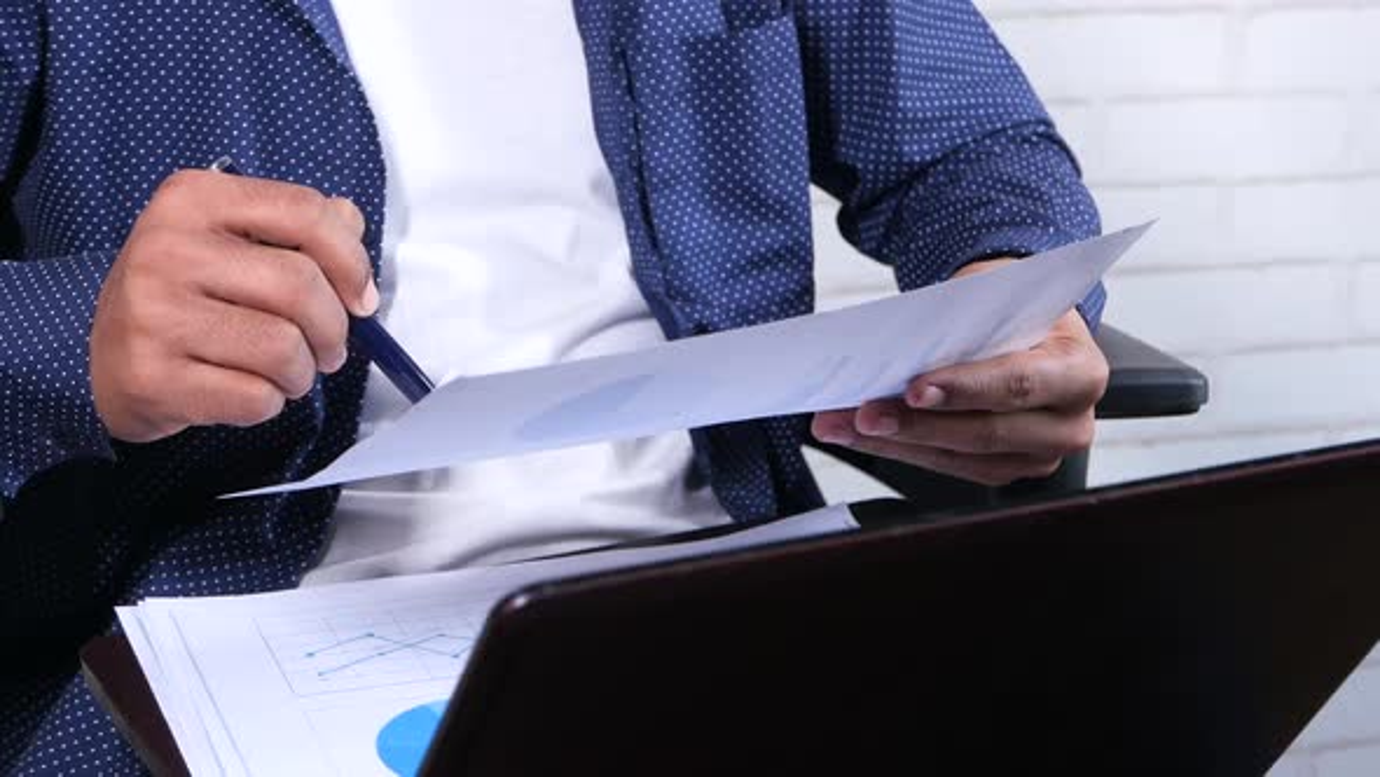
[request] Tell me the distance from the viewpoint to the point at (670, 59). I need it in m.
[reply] 1.248 meters.
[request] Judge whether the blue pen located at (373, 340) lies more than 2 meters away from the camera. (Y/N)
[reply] N.
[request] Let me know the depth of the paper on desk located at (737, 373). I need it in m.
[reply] 0.894 meters.
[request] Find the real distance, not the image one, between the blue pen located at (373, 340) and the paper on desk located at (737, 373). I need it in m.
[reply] 0.159 meters.
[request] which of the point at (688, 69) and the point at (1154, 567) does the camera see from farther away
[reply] The point at (688, 69).
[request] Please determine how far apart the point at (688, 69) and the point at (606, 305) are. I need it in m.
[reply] 0.119 meters.
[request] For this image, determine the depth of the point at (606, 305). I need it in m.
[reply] 1.215 meters.
